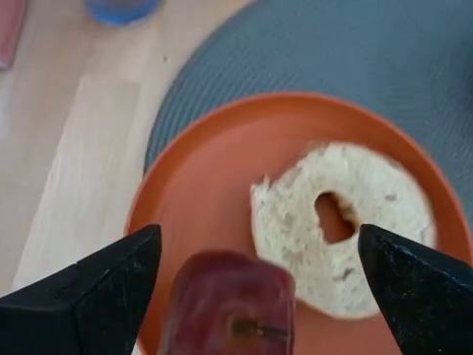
From the camera's view, which side of the fruit @ (228, 301) faces away from the toast @ (344, 222), right or left, so a sideways reach there won't hit the toast @ (344, 222)? Answer: Left
After applying np.flipud to the image, which would appear lower, the toast @ (344, 222) or the fruit @ (228, 301)? Answer: The toast
Which direction, left or right, is a sideways-moving arm going if it passes over the toast @ (344, 222) before the fruit @ (228, 301)? Answer: Left
Suppose a person claims the toast @ (344, 222) is closer to the lens than the fruit @ (228, 301). Is that person right or wrong? Answer: Wrong
